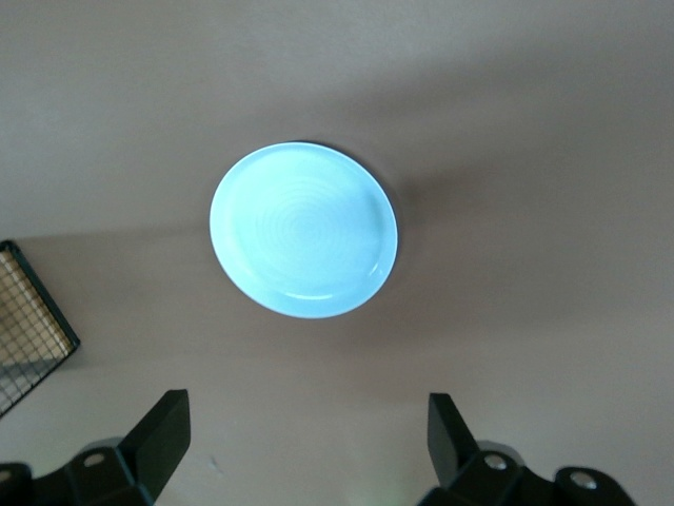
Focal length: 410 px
Input: Give the 3D distance separating the spot at pixel (439,408) and the spot at pixel (554,363). Use centimetres.
Output: ~38.4 centimetres
Input: The pale blue plate is less than 50 centimetres from camera, true? Don't guess: give 'can't see it' if it isn't shown.
Output: yep
